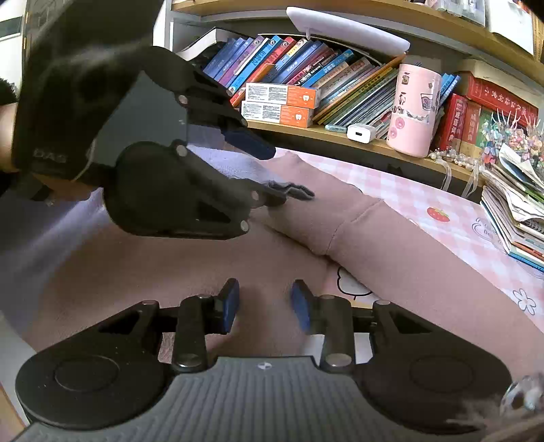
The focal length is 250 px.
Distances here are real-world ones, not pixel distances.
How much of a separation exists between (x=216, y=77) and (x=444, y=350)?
663 millimetres

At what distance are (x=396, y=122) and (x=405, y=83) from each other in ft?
0.249

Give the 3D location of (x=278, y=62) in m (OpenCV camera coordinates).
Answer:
(0.035, -0.365, 0.479)

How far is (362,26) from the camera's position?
29.5cm

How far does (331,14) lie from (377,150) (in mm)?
322

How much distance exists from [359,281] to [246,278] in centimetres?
8.7

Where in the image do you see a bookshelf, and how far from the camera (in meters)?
(340,135), 0.447 meters

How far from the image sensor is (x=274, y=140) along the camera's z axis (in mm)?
544

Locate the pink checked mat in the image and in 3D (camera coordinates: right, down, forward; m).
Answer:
(424, 193), at (0.268, -0.053, 0.357)

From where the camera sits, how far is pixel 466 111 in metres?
0.375

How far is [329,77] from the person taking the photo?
449 mm

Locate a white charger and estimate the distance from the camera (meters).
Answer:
(360, 131), 0.412 meters

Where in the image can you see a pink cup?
[414, 108]

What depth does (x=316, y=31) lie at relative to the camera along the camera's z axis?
37.6 centimetres

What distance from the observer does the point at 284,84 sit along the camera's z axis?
48.3cm

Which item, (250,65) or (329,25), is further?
(250,65)

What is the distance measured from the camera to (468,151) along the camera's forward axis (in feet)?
1.378

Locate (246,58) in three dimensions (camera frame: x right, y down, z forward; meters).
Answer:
(-0.038, -0.386, 0.493)

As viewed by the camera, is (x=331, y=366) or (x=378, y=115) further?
(x=378, y=115)

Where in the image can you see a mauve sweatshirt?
(390, 251)

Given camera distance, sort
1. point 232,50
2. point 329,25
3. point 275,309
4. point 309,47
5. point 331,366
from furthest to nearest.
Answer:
point 232,50 > point 309,47 > point 329,25 > point 275,309 > point 331,366

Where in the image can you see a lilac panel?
[40,231]

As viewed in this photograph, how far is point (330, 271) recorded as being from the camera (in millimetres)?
197
